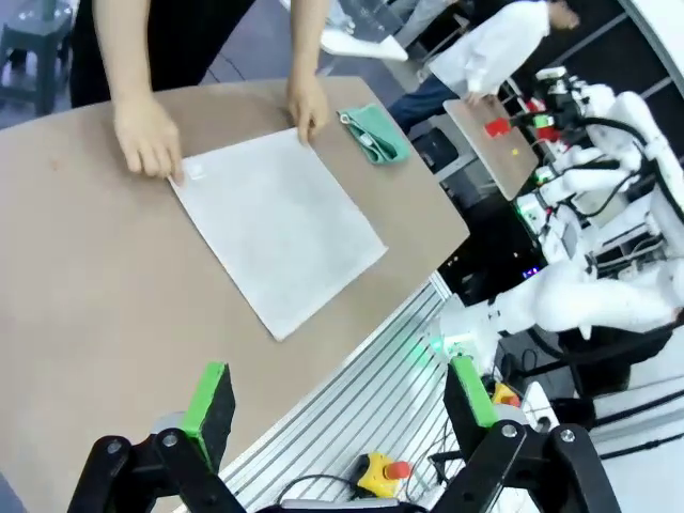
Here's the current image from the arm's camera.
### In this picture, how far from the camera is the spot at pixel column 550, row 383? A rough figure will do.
about 3.0 meters

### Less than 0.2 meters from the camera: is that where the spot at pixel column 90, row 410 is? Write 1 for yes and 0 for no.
0

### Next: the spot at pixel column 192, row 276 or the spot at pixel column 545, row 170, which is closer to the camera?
the spot at pixel column 192, row 276

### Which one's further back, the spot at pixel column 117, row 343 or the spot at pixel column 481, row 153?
the spot at pixel column 481, row 153

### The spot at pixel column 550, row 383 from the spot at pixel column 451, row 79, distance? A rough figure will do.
about 2.7 meters

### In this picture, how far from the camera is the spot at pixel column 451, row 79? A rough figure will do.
about 1.9 meters

